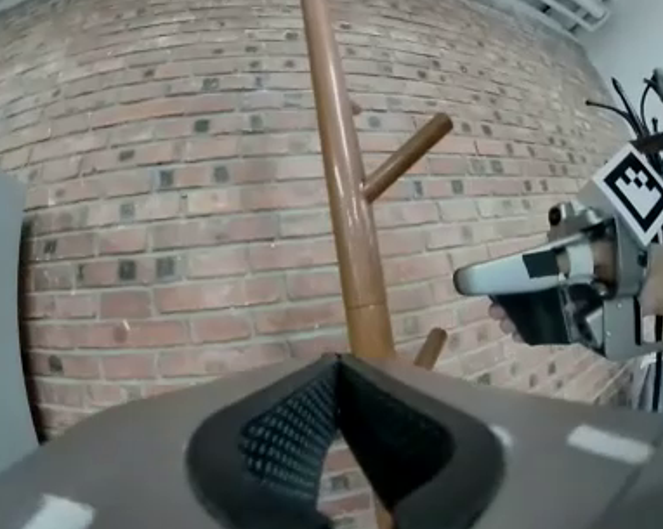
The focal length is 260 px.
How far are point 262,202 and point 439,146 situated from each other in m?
0.457

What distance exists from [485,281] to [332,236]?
0.357 metres

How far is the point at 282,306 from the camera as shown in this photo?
0.485 m

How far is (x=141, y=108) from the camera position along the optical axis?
46.2 centimetres

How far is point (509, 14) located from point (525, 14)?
23.0cm

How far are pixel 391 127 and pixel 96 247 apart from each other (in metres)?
0.704

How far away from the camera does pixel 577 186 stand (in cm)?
68.8

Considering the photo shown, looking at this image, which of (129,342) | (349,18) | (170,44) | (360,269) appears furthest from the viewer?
(349,18)

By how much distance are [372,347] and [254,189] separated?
0.417 meters

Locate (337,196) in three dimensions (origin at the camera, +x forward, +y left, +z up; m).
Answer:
(0.194, -0.005, 0.052)

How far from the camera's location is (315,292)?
1.627ft

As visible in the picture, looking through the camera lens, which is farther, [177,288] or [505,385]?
[505,385]

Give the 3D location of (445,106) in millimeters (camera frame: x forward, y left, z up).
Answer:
(609, -319, 435)

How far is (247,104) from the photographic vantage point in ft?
1.668

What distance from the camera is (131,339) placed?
425 millimetres

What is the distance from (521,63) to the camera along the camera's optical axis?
73.6 cm

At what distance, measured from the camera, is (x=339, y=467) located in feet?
1.533

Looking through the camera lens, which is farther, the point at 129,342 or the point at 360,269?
the point at 129,342

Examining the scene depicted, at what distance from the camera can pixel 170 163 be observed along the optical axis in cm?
46.8

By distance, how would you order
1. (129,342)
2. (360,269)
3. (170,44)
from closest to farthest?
(360,269), (129,342), (170,44)

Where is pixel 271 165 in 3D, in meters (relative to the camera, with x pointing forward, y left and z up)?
(0.505, 0.125, 0.202)

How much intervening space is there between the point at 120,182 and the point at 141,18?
22.87 inches

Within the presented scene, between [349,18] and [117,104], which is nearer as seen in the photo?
[117,104]
